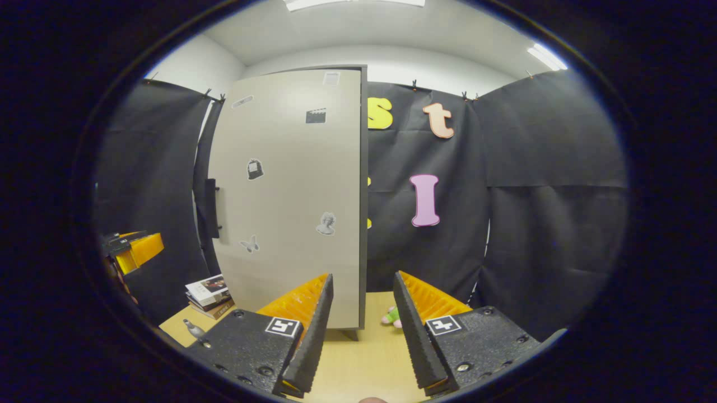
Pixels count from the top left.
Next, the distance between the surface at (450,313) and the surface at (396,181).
0.896m.
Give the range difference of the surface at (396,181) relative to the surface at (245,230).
0.607m.
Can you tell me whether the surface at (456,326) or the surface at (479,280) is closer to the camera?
The surface at (456,326).
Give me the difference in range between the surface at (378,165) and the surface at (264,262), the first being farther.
0.601m.
